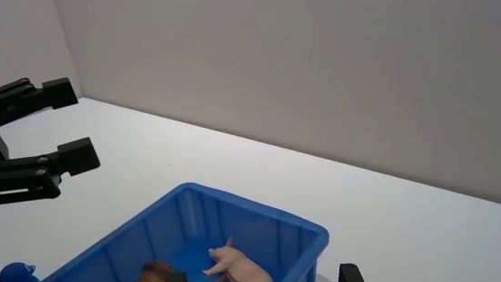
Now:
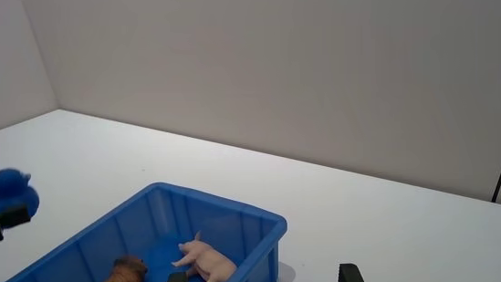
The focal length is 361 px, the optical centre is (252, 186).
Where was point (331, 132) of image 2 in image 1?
[371, 132]
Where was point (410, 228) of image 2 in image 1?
[458, 241]
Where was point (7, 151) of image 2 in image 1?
[35, 141]
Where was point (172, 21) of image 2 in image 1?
[204, 10]
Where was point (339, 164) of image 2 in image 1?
[377, 166]
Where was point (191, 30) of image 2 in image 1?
[224, 20]
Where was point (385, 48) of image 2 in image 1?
[438, 43]
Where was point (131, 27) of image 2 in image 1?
[161, 17]
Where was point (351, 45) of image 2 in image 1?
[400, 38]
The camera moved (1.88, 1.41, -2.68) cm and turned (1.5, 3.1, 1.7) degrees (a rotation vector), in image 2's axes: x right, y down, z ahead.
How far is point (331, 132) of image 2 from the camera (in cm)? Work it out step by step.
In image 1: (371, 132)
Lens distortion: small
Corrected for the turn = (371, 132) rotated by (-1.5, -3.1, -1.7) degrees = (348, 139)
Shift in x = 348 - 331 = 17 px
Pixels from centre = 348 - 252 = 96 px
Depth = (focal length * move right - pixels from centre * move ahead) / shift = (361 * 1.88 - 96 * (-2.68)) / 17 = (678.68 - (-257.28)) / 17 = 935.96 / 17 = 55.1 cm
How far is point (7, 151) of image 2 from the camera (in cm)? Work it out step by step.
In image 1: (35, 141)
Lens distortion: small
Corrected for the turn = (35, 141) rotated by (-1.5, -3.1, -1.7) degrees = (7, 156)
Shift in y = 156 - 151 = 5 px, too small to triangulate
Depth ≈ 71.4 cm
